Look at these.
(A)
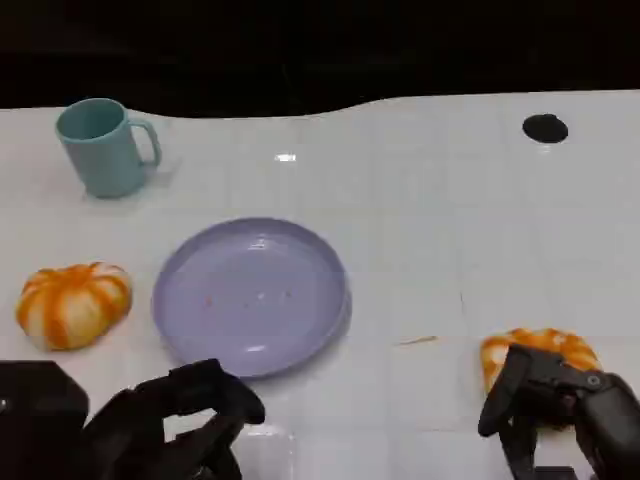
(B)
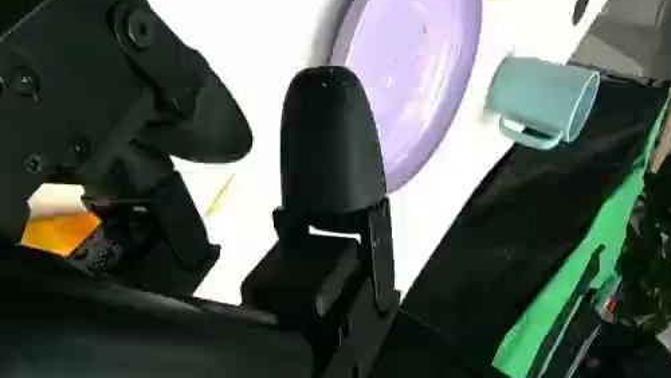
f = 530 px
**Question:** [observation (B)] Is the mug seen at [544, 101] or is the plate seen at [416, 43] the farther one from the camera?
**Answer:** mug

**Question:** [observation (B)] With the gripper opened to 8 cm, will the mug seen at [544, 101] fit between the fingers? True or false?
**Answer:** false

